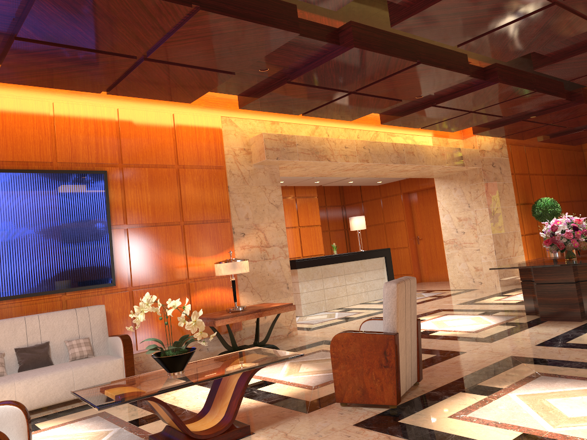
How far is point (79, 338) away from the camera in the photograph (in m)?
5.68

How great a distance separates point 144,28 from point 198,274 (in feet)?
12.3

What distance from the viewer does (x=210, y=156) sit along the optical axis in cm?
749

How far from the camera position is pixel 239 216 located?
772 centimetres

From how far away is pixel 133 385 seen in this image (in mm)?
3519

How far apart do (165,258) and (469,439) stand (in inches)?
184

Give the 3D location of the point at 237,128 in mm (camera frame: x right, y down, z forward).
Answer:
(-882, -1120, 7935)

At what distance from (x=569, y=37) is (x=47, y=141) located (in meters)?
6.12

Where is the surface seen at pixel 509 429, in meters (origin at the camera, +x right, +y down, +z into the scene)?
(1.38, 1.47, 3.25)

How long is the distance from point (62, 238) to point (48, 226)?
0.22 m

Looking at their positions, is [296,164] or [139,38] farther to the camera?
[296,164]

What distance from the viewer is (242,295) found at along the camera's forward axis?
24.7 ft

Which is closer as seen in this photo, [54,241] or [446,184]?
[54,241]

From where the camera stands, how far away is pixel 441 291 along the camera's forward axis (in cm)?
1195

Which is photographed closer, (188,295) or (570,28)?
(570,28)

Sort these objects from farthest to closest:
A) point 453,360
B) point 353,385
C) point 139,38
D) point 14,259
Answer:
1. point 14,259
2. point 453,360
3. point 139,38
4. point 353,385

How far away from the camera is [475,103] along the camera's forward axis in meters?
8.03

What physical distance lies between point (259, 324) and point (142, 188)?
2.48 m

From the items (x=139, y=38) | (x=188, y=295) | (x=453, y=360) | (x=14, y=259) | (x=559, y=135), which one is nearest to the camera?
(x=139, y=38)

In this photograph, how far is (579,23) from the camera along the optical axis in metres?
5.25

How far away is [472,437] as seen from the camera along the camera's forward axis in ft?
10.4

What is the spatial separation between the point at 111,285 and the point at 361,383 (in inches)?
142

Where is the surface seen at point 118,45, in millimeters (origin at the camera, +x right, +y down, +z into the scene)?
(-1559, -1373, 4523)
